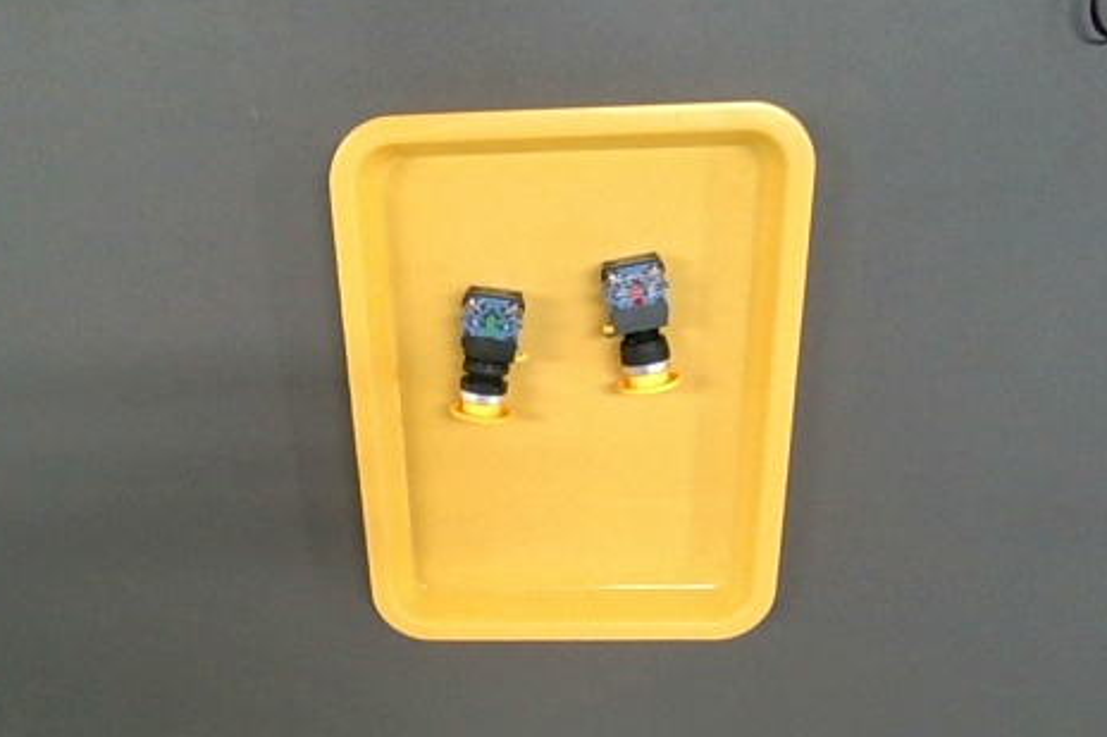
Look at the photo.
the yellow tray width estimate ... 264 mm
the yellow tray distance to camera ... 615 mm
